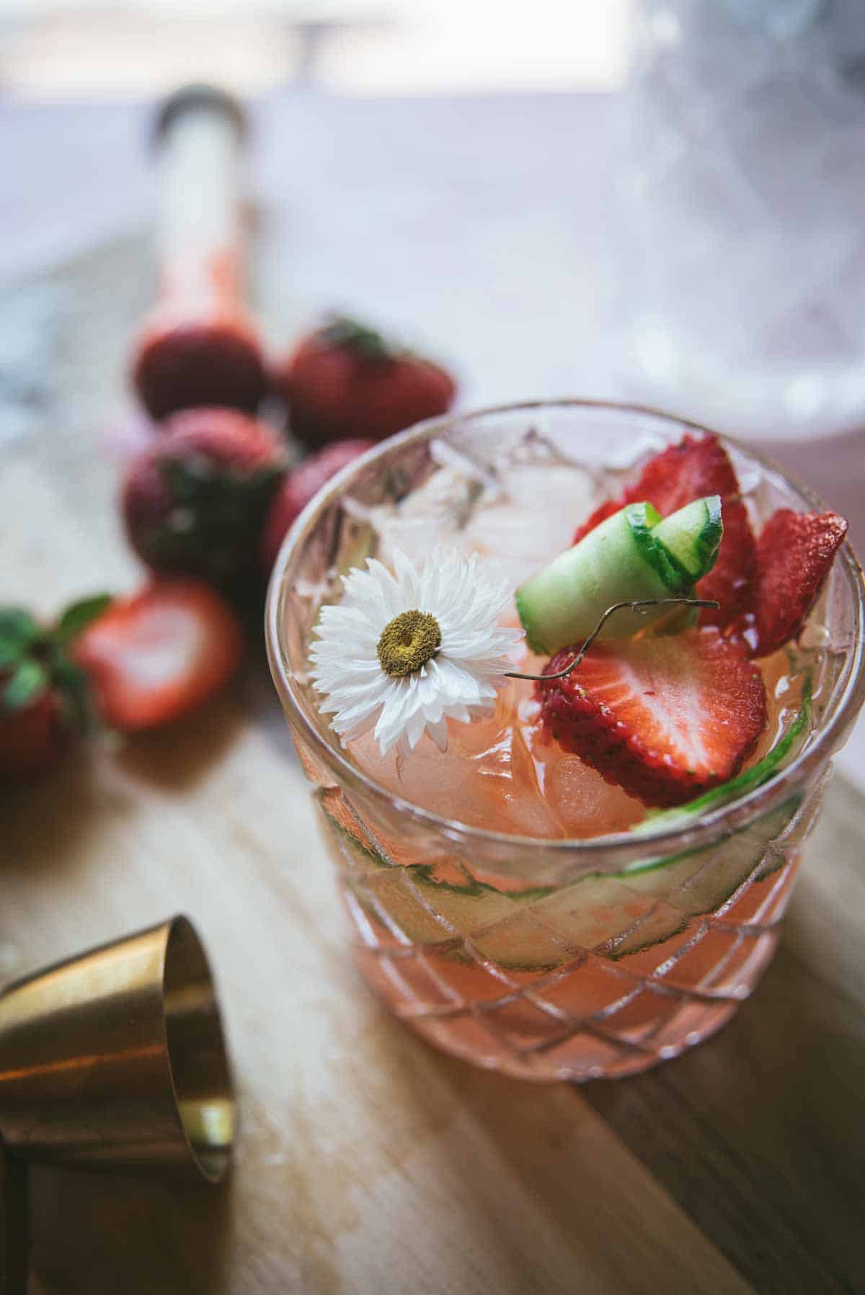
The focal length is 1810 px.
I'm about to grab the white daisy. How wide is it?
Around 31mm, I'd say.
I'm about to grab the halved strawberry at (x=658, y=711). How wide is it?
Around 32mm, I'd say.
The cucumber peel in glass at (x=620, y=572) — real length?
It comes to about 32mm.
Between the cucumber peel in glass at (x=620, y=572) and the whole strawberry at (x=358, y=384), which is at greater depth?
The farther one is the whole strawberry.
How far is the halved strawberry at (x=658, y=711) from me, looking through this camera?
Around 257mm.
